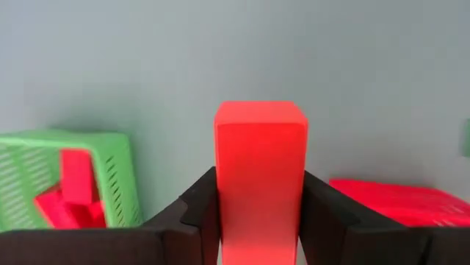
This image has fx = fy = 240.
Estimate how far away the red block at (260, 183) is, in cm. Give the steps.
Real span ≈ 2.8 cm
Opposite edges: (217, 183), (302, 183)
Apparent span = 302 − 217 = 85 px
Depth = focal length × real span / apparent span = 240 × 2.8 / 85 = 7.9 cm
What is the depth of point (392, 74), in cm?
16.7
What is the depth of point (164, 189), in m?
0.23
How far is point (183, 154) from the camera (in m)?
0.21
